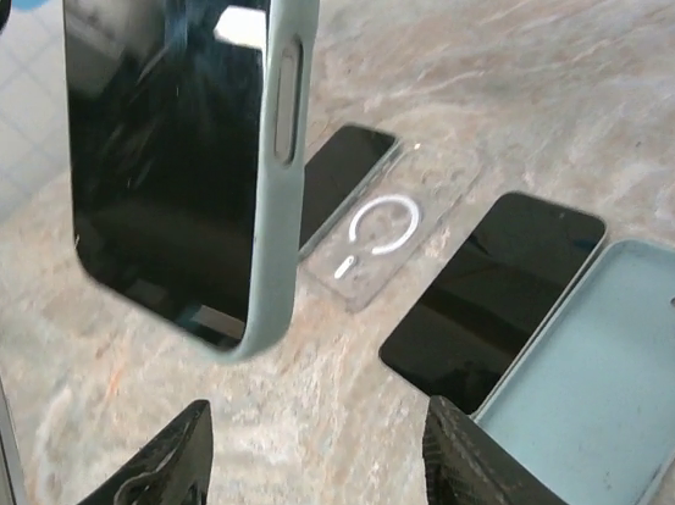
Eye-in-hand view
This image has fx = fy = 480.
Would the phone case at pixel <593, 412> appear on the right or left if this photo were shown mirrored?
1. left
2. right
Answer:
1.
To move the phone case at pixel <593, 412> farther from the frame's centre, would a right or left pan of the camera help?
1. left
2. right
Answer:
1.
